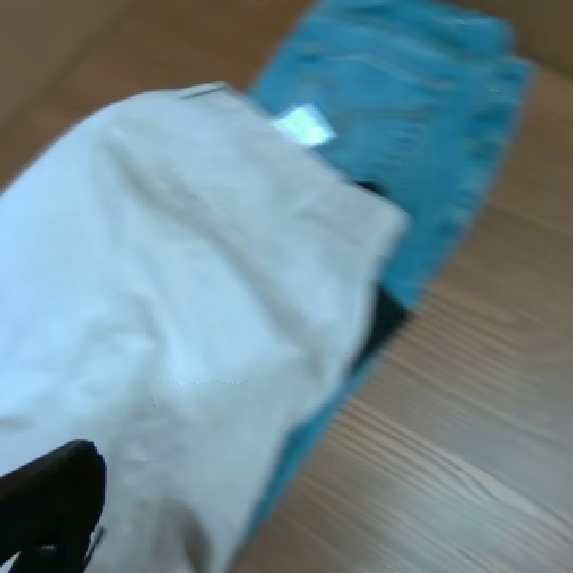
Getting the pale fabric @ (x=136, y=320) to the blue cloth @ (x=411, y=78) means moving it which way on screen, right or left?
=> Right
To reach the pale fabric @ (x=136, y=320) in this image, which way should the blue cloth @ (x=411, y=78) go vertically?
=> Down
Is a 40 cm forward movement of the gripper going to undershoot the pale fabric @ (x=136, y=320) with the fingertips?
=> Nope
